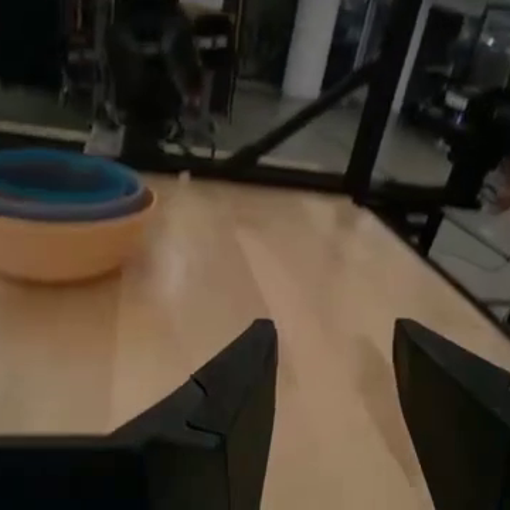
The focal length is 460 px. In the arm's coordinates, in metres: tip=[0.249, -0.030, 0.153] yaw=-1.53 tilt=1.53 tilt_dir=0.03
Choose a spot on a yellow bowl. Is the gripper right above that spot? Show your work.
Yellow bowl: pixel (46, 252)
Where the gripper would land: below the image
Error right in the image ≈ -0.190 m
Error up in the image ≈ 0.236 m
Image right, in the arm's axes = (cos(yaw), sin(yaw)) = (cos(-1.53), sin(-1.53)) = (0.041, -0.999)
Image up, in the arm's axes = (-sin(yaw), cos(yaw)) = (0.999, 0.041)
Move = error right × image right + error up × image up = -0.190 × (0.041, -0.999) + 0.236 × (0.999, 0.041) = (0.228, 0.199) m
Goal = tip + move = (0.249, -0.030) + (0.228, 0.199) = (0.477, 0.169) m
Distance to move = √(0.228² + 0.199²) = 0.303 m
Lined up (within 0.02 m)? 0.303 ≥ 0.02, so no
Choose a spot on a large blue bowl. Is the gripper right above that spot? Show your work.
Large blue bowl: pixel (43, 176)
Where the gripper would land: below the image
Error right in the image ≈ -0.246 m
Error up in the image ≈ 0.343 m
Image right, in the arm's axes = (cos(yaw), sin(yaw)) = (cos(-1.53), sin(-1.53)) = (0.041, -0.999)
Image up, in the arm's axes = (-sin(yaw), cos(yaw)) = (0.999, 0.041)
Move = error right × image right + error up × image up = -0.246 × (0.041, -0.999) + 0.343 × (0.999, 0.041) = (0.333, 0.260) m
Goal = tip + move = (0.249, -0.030) + (0.333, 0.260) = (0.582, 0.230) m
Distance to move = √(0.333² + 0.260²) = 0.422 m
Lined up (within 0.02 m)? 0.422 ≥ 0.02, so no
